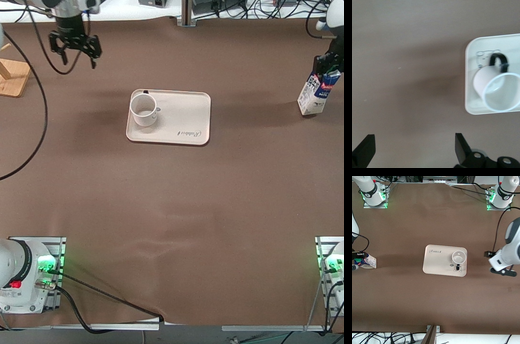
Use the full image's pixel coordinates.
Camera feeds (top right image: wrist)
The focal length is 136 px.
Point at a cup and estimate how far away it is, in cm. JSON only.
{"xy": [500, 91], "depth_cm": 38.2}
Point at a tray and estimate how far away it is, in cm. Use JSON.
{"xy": [473, 67], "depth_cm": 35.3}
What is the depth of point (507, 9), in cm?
30.2
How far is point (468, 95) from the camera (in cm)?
38.4
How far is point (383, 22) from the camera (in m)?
0.314
